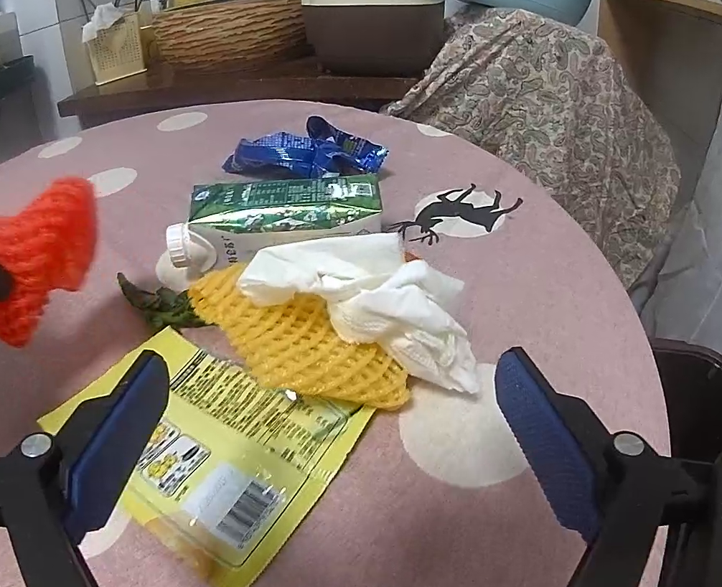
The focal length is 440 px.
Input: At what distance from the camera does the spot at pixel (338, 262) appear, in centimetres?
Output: 18 cm
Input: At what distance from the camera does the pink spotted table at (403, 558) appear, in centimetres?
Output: 15 cm
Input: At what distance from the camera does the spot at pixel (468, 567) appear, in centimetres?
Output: 14 cm
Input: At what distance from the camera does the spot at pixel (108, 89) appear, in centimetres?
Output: 79 cm
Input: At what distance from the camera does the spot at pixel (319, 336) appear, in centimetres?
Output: 19 cm
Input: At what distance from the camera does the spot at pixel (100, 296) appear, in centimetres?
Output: 26 cm
